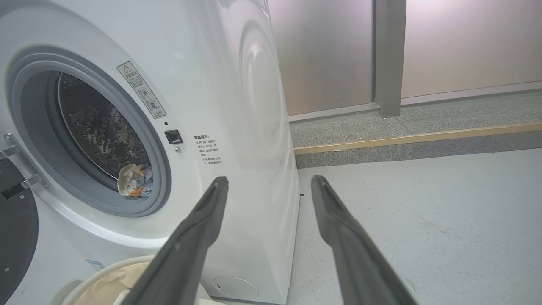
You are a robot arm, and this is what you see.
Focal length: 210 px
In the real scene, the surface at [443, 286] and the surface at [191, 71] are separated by 27.6in, point to point.
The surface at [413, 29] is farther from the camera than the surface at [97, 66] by 26.4in.
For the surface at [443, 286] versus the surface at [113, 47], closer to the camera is the surface at [113, 47].
